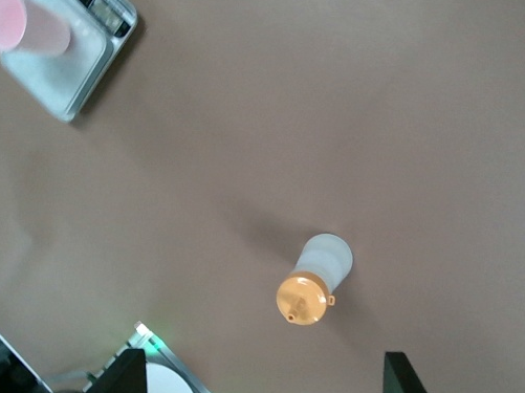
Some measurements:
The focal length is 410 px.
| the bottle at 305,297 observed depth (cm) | 41.8 |
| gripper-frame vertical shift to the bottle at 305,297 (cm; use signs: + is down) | 5.7 |
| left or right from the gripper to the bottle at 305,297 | right |
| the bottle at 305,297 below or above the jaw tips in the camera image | above |
